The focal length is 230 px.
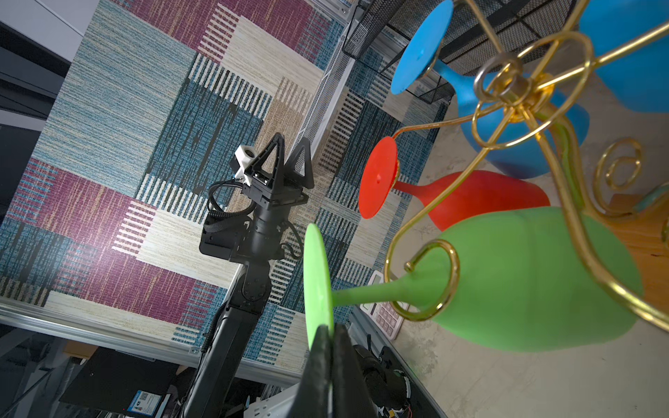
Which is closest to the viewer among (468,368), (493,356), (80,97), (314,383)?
(314,383)

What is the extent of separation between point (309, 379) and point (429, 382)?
52.2 cm

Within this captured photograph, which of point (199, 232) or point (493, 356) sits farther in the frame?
point (199, 232)

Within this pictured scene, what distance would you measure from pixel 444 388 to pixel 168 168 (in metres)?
0.79

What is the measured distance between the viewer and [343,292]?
119 mm

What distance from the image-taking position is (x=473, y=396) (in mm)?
383

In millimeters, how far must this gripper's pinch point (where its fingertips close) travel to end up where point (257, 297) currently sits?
332

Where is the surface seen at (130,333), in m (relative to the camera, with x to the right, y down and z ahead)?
(-0.548, 0.325, 0.643)

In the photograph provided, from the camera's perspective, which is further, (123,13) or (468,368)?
(123,13)

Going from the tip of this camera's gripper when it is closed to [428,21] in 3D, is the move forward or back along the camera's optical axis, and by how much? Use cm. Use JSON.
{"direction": "forward", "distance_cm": 13.1}

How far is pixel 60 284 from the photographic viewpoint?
59.4cm

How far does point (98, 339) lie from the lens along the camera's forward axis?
0.60 m

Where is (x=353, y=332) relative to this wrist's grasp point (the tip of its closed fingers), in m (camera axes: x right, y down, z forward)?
(0.074, 0.327, 0.660)

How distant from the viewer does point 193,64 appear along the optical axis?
0.62 m

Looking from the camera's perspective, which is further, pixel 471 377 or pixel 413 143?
pixel 413 143

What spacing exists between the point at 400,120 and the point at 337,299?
0.78 meters

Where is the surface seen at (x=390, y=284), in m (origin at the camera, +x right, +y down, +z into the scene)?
(0.033, 0.041, 0.131)

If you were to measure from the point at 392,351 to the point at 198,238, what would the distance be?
0.59 metres

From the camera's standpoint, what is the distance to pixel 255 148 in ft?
2.24

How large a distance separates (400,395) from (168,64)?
0.91 metres

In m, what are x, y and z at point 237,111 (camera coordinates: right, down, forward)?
(-0.261, -0.250, 0.662)

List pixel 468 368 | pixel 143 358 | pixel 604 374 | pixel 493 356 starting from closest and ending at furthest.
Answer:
pixel 604 374
pixel 493 356
pixel 468 368
pixel 143 358

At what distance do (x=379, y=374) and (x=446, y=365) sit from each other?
0.412ft

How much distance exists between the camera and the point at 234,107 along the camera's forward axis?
2.160 ft

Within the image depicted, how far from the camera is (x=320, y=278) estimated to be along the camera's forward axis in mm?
103

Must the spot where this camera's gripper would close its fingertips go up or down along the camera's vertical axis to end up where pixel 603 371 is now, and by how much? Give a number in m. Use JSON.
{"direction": "down", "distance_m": 0.129}

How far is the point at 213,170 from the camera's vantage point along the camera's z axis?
660 millimetres
